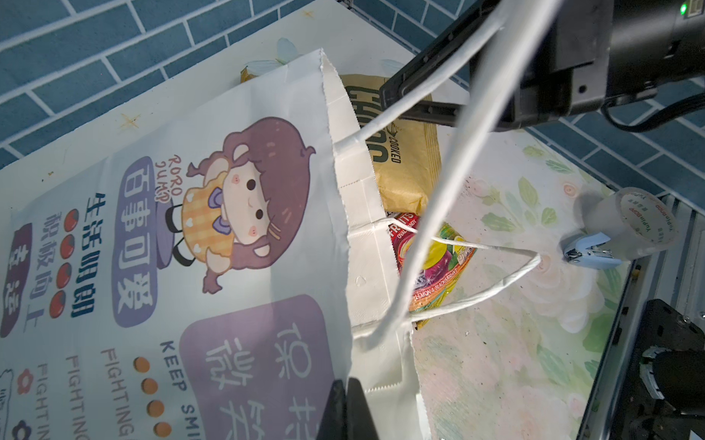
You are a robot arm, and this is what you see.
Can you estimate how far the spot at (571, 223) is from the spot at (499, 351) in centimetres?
24.0 cm

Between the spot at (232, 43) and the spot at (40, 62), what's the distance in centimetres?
26.7 cm

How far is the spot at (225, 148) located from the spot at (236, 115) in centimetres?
1.8 cm

